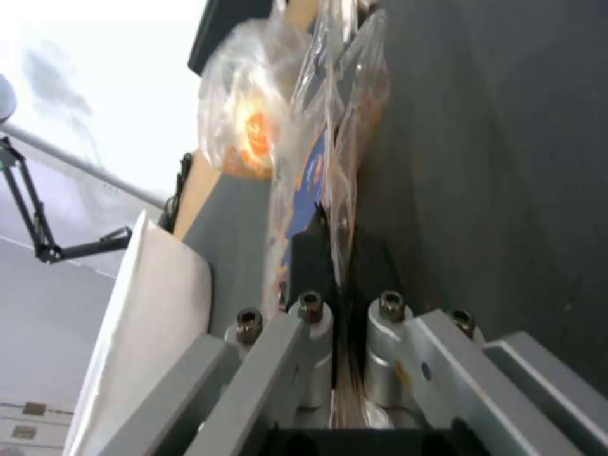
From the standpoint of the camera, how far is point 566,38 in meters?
0.121

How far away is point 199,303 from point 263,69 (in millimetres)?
200

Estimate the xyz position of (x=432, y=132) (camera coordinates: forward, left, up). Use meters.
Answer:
(0.162, -0.067, 0.038)

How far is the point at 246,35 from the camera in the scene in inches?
10.12

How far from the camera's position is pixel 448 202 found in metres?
0.144

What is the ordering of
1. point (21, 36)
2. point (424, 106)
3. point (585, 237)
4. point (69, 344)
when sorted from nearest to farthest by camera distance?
point (585, 237), point (424, 106), point (21, 36), point (69, 344)

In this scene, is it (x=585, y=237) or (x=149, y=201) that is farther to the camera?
(x=149, y=201)

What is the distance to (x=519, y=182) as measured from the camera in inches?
4.74

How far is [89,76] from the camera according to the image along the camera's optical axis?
0.680 m

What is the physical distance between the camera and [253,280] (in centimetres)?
28.0

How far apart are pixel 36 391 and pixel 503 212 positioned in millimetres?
1147

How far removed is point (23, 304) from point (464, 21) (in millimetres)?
1225

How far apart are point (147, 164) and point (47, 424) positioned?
585 millimetres

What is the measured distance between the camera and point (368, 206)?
0.186 m

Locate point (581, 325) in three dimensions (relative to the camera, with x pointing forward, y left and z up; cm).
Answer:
(9.5, -8.5, -2.3)

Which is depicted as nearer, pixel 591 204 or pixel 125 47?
pixel 591 204

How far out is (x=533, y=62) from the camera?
0.129m

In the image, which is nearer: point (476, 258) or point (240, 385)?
point (240, 385)

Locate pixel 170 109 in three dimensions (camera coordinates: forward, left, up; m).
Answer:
(0.734, 0.322, 0.213)

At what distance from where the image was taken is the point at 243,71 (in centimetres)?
25.0

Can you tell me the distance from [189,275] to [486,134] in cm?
30.8

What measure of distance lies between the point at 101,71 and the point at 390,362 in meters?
0.803

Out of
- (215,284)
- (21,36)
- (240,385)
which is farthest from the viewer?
(21,36)
